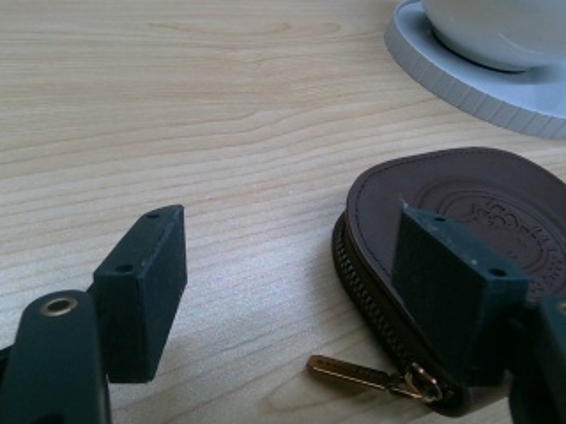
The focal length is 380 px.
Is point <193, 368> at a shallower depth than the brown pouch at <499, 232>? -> Yep.
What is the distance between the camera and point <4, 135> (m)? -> 0.150 m.
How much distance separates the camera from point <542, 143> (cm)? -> It's roughly 24.7 cm from the lens.
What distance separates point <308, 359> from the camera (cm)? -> The camera is 12.5 cm from point <308, 359>.
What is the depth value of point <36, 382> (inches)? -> It's about 1.9 in away.
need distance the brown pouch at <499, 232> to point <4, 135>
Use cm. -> ~19.9 cm
